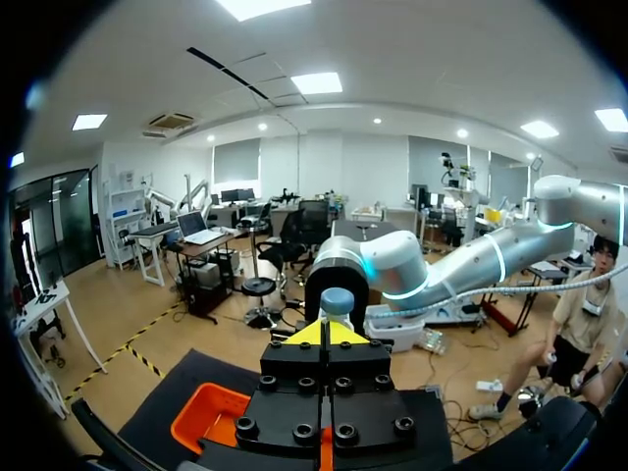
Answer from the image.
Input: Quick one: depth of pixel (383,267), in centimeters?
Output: 32.6
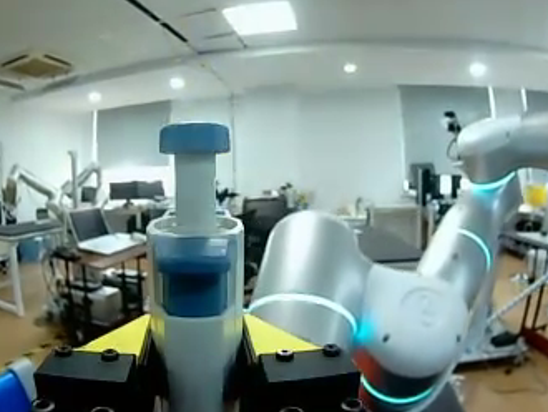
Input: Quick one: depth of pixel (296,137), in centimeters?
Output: 522.9
